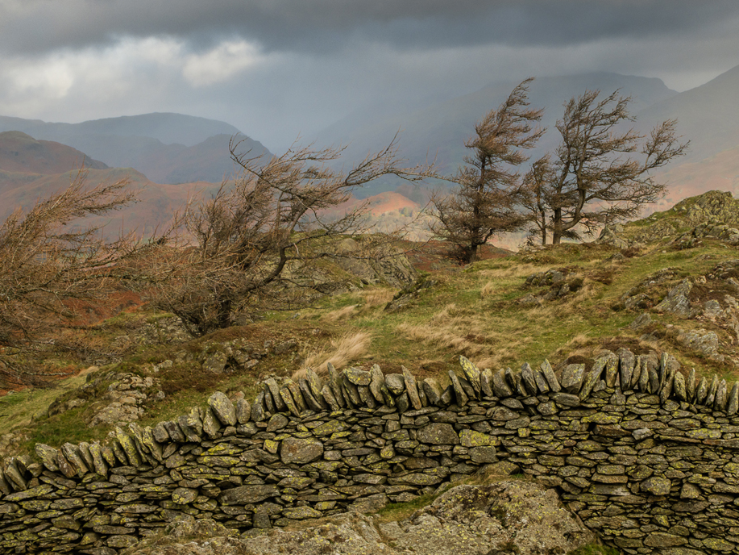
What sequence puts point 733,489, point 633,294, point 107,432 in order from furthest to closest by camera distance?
point 633,294 → point 107,432 → point 733,489

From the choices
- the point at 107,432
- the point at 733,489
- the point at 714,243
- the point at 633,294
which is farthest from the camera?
the point at 714,243

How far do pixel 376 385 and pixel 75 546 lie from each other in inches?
187

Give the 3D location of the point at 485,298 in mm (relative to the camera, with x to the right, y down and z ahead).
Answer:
(4134, 709, 23320)

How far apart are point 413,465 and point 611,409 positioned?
3186 mm

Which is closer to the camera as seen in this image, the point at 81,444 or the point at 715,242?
the point at 81,444

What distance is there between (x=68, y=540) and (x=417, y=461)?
16.5 feet

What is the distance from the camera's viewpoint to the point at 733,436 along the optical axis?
9537mm

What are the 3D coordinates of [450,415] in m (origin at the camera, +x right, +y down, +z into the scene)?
(1.35, 2.17, 10.79)

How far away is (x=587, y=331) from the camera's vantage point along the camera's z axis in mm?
17994

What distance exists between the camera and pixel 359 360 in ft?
58.0

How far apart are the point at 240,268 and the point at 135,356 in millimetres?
5597

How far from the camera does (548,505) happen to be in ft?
32.4

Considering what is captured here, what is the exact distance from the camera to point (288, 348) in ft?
65.9

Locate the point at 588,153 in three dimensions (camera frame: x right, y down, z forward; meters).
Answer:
(13.55, -7.55, 40.07)

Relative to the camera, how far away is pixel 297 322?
2397cm

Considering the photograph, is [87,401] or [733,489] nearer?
[733,489]

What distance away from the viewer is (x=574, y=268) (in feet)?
80.4

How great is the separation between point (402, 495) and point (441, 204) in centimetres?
3395

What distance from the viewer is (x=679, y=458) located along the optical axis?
380 inches

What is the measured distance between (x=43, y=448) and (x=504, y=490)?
6.50 m

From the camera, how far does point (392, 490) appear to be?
413 inches
